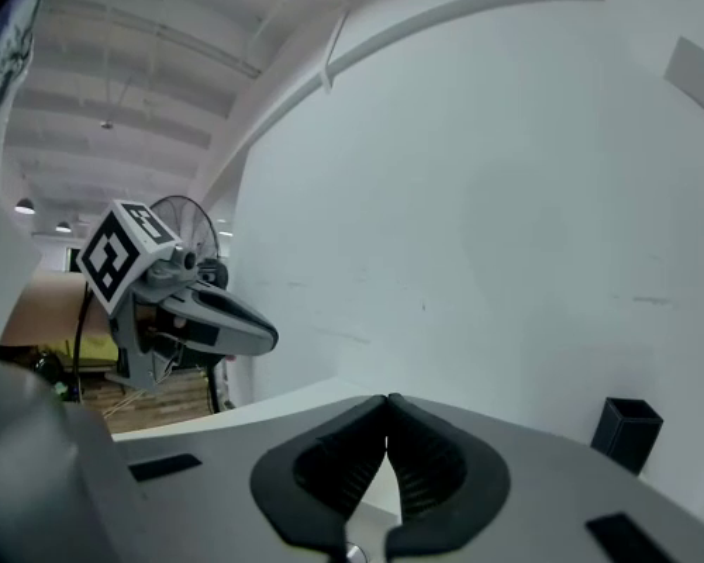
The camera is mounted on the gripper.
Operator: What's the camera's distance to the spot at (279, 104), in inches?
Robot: I'd say 46.8 in.
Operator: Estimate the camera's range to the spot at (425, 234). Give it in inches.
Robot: 20.0 in, roughly.
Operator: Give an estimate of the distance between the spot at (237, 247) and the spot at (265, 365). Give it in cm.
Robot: Straight line: 91.0 cm.
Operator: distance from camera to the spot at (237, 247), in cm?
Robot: I'd say 152.8 cm.
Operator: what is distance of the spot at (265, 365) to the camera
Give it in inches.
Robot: I'd estimate 43.5 in.
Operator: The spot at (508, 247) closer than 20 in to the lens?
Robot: yes
